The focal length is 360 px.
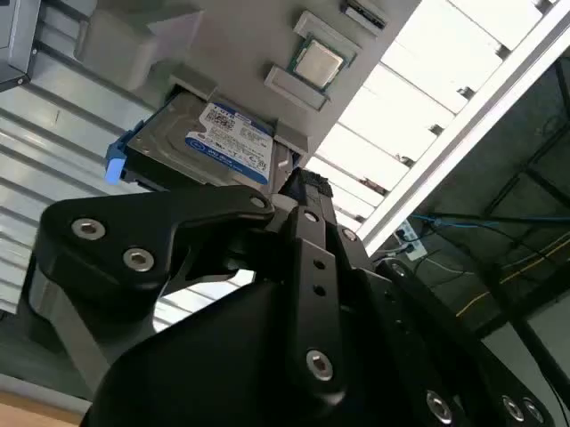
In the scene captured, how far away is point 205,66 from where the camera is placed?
0.982 ft

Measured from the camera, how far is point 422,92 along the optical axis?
317 millimetres

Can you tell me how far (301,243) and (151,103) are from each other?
11.04 inches

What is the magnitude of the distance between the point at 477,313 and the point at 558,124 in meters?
0.870

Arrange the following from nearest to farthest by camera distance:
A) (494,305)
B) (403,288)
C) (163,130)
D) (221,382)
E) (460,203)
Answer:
1. (221,382)
2. (403,288)
3. (163,130)
4. (460,203)
5. (494,305)

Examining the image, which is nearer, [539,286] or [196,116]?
[196,116]

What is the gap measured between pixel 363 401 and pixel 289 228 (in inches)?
2.21

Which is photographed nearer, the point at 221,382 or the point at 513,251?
the point at 221,382

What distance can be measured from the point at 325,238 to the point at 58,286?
0.082m

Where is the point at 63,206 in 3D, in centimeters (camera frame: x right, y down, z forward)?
(-4.8, -0.1, 7.6)

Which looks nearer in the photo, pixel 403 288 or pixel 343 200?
pixel 403 288

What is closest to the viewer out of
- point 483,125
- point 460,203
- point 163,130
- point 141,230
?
point 141,230

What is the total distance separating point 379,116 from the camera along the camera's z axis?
1.080 ft

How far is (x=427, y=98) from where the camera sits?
12.58 inches

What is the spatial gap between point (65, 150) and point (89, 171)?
0.029 meters

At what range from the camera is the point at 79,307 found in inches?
2.72

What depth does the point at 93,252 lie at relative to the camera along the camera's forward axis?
69 millimetres

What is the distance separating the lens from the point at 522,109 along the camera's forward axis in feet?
3.704

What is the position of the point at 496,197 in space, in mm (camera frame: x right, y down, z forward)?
(784, -55, 1289)

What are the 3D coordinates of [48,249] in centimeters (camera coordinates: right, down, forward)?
(-4.6, 0.7, 6.9)

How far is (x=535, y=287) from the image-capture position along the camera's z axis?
4.729 ft

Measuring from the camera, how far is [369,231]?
400 millimetres

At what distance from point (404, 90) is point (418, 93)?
0.043ft
